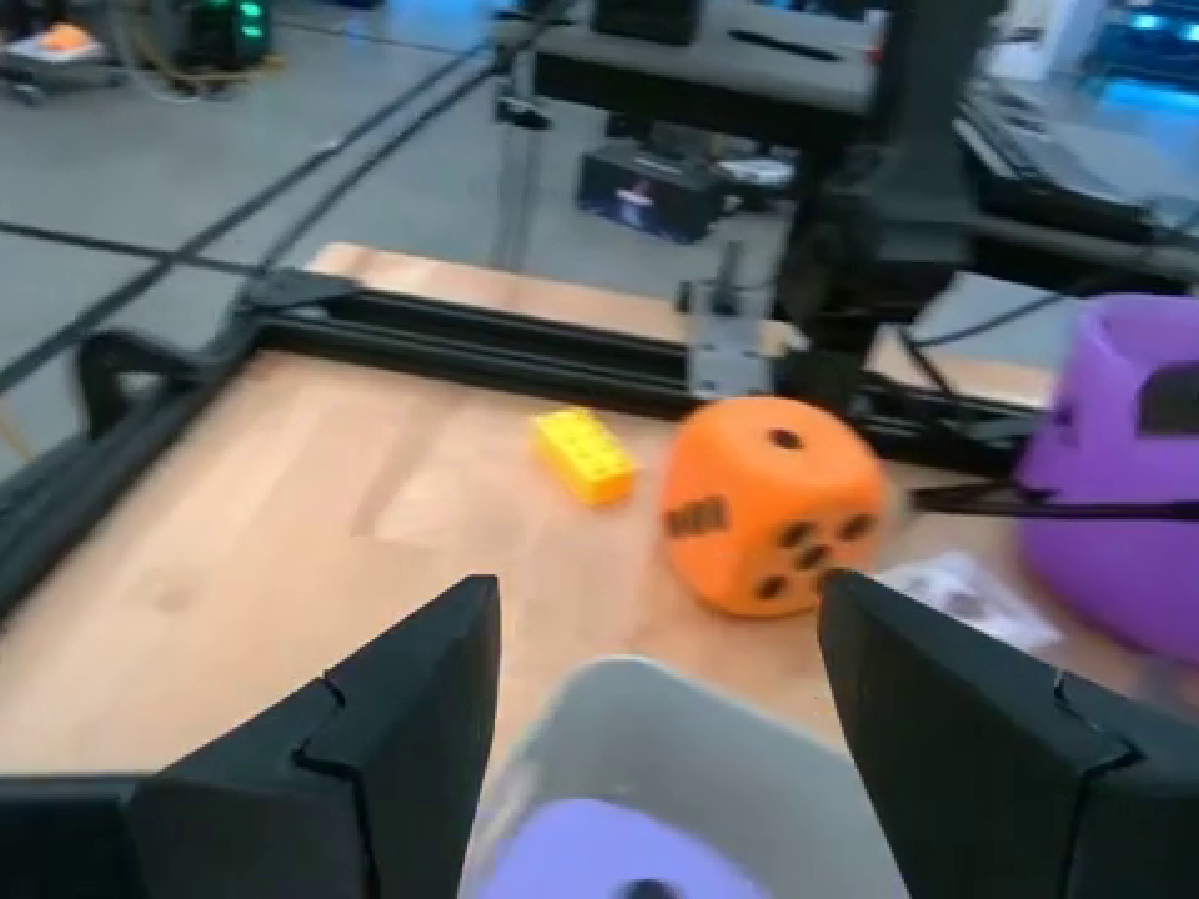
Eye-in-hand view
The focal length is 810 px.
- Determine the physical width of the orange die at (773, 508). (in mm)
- Maybe 105 mm.
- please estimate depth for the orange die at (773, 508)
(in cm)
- 34.6 cm or so.
